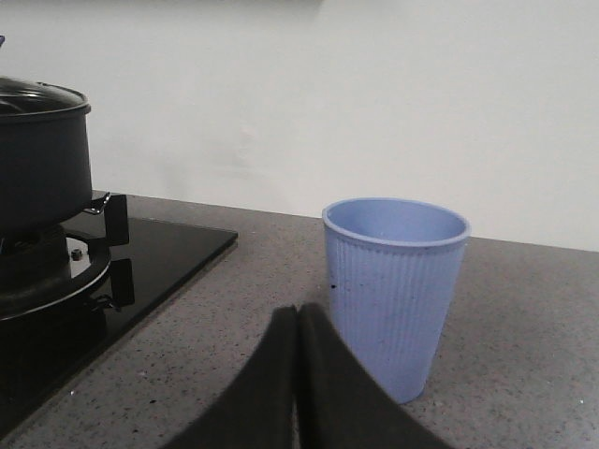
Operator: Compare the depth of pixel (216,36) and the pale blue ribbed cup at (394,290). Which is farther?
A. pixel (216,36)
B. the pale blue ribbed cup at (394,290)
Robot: A
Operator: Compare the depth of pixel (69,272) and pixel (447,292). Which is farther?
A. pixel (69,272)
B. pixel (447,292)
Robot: A
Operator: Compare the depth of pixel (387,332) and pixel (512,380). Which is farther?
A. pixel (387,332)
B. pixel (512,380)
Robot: B
